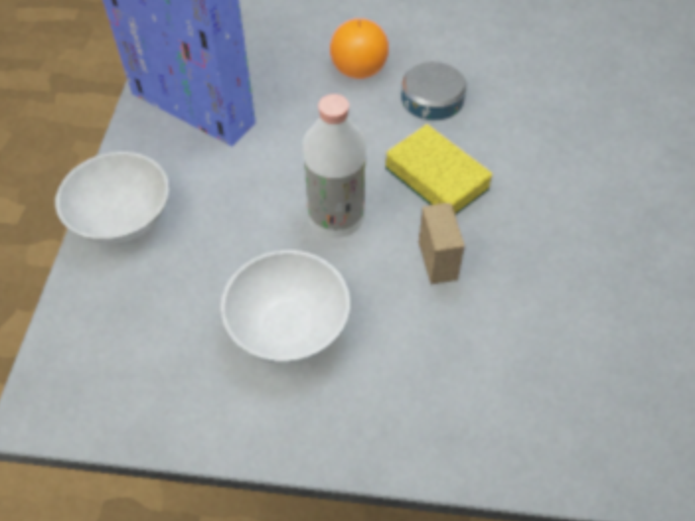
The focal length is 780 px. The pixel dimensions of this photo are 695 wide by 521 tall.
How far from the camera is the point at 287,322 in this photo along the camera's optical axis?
0.850m

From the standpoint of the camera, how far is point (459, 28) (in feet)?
3.729

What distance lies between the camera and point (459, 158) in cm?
94.9

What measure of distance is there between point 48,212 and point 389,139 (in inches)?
47.05

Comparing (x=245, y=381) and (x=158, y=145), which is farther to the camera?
(x=158, y=145)

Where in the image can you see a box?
[172, 12]

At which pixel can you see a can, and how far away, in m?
(433, 91), 1.011 m

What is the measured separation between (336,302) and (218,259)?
15.8cm

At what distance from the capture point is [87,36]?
2.281 meters

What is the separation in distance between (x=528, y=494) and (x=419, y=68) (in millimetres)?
565

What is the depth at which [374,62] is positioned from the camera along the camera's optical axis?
3.381 feet

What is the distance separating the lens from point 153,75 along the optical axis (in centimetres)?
99.2

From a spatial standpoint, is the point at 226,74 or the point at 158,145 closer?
the point at 226,74

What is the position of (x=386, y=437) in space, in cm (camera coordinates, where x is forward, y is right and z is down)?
(78.0, 3.8, 17.6)

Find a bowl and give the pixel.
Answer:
(285, 306)

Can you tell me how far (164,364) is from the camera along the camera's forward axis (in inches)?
32.51

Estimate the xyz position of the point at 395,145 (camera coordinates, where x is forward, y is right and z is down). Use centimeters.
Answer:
(96.4, 6.0, -14.3)

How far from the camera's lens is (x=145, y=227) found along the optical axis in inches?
34.63

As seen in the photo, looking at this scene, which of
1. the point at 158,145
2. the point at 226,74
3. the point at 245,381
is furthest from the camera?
the point at 158,145

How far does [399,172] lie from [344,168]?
15.2cm
